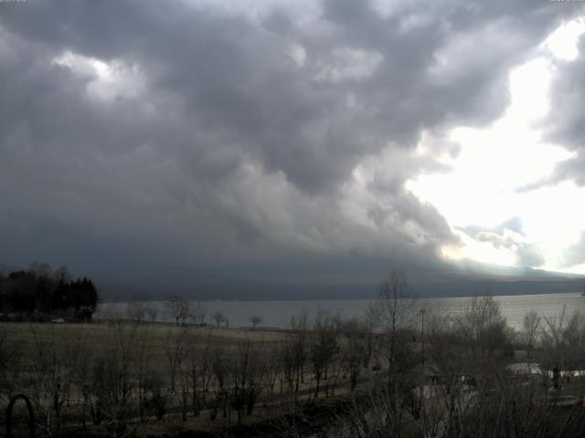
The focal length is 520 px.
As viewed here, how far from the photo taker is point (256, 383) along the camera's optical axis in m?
40.8

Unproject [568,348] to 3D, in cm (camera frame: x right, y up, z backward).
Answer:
(2281, -1070, -4294)

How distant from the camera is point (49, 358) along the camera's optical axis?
31.9m

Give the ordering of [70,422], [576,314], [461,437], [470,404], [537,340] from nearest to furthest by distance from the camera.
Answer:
[461,437], [470,404], [70,422], [576,314], [537,340]

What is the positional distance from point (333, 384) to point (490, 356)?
20559mm

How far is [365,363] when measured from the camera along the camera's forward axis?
193ft

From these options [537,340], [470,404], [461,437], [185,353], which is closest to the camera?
[461,437]

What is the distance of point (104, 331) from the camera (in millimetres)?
77062

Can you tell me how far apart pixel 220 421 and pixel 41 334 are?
3979cm

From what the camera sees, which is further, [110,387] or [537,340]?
[537,340]

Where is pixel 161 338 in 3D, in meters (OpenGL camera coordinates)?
(-19.50, -17.87, -77.12)

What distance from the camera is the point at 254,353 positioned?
44.4m

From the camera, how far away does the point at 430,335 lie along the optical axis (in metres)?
58.2

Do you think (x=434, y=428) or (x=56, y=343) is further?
(x=56, y=343)

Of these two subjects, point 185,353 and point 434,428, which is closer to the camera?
point 434,428

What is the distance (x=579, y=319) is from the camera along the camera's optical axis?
2425 inches

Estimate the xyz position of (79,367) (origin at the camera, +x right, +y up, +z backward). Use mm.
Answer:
(-13872, -9654, -33719)

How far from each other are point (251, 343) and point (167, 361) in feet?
68.2

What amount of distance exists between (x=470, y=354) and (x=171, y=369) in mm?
23338

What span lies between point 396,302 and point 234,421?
24128mm

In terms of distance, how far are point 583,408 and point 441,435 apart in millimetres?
7511

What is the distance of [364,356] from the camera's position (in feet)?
196

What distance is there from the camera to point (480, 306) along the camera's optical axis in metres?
68.9
